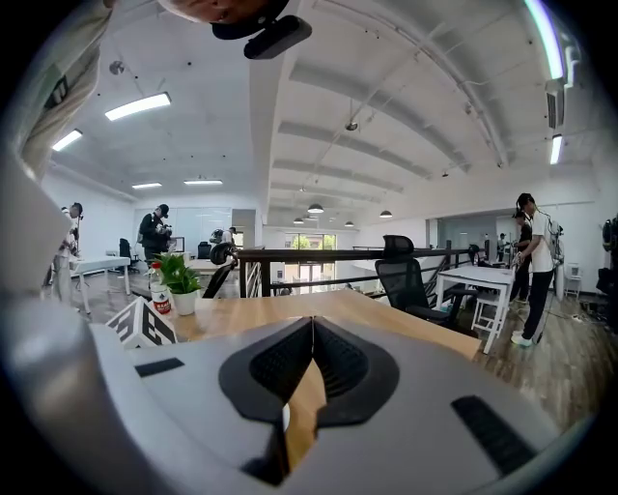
What distance separates pixel (320,159) from the potted plant seen at (180,279)? Answer in meters. Reply in plain English.
About 4.67 m.
what's the real distance pixel (193,181) to pixel (374,138)
Answer in meters. Reply in plain English.
Roughly 5.11 m.
Camera-to-potted plant seen at (180,279) range? Answer in meters. Reply in plain English.
It's roughly 0.45 m from the lens.
Could you tell me how far apart pixel (405,221) and pixel (393,240) really are? Answer in meters. Reply in plain English.
Just about 5.84 m.
